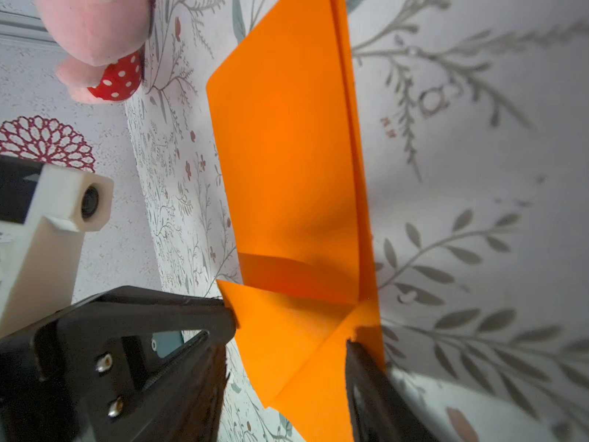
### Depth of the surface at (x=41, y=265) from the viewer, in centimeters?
11.8 centimeters

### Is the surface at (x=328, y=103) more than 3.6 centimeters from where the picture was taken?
Yes

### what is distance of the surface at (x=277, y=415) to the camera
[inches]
6.8 inches

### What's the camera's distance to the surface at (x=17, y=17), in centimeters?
44.6 centimeters

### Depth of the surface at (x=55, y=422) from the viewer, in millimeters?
109 millimeters

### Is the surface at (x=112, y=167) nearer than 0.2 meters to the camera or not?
No

